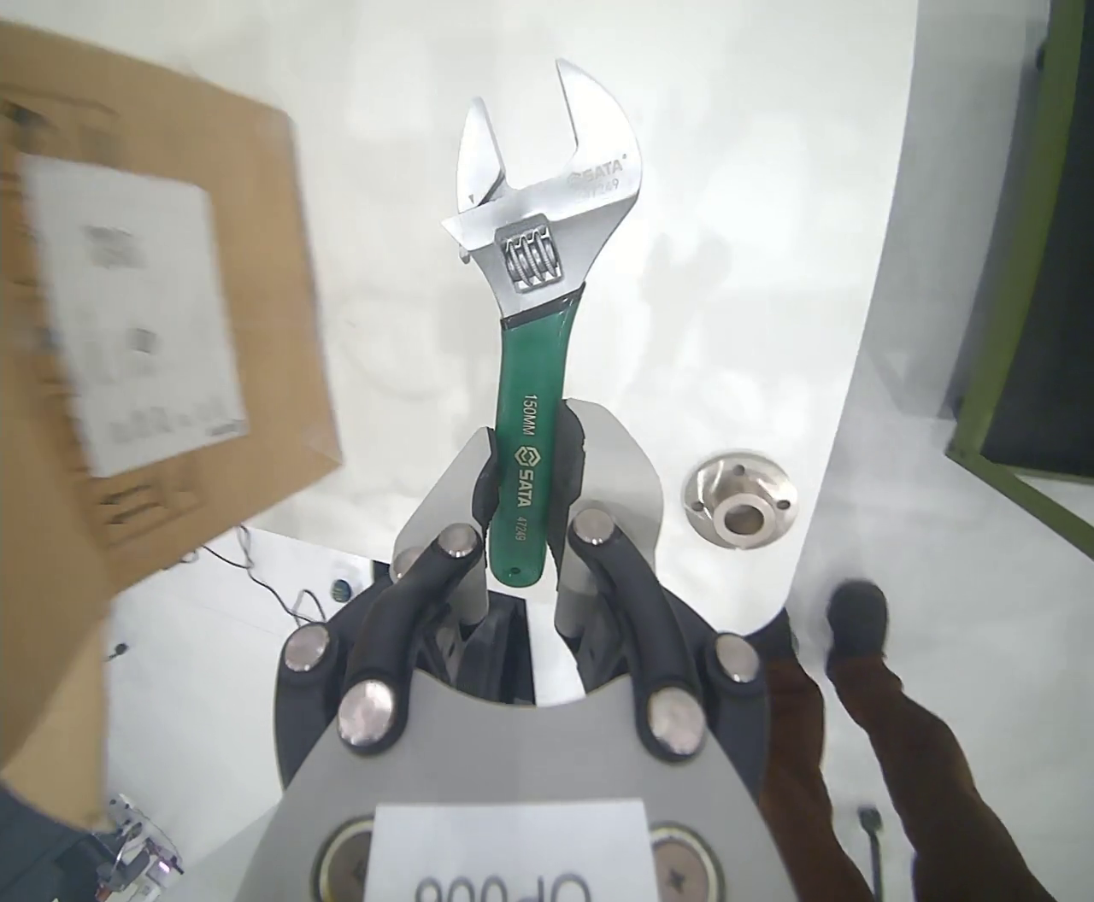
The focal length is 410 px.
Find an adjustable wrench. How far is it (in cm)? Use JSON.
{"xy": [535, 282], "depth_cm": 10.3}
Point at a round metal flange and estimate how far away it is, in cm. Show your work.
Position in the image: (738, 512)
Opposite edges: (682, 500), (796, 500)
Span in pixels = 796 − 682 = 114 px
Real span ≈ 5.9 cm
Depth = focal length × real span ÷ span in pixels = 410 × 5.9 ÷ 114 = 21.2 cm
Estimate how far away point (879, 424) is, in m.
0.704
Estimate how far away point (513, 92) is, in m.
0.207
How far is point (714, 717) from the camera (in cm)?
6.2
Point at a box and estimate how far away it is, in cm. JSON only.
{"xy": [128, 340], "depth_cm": 17.2}
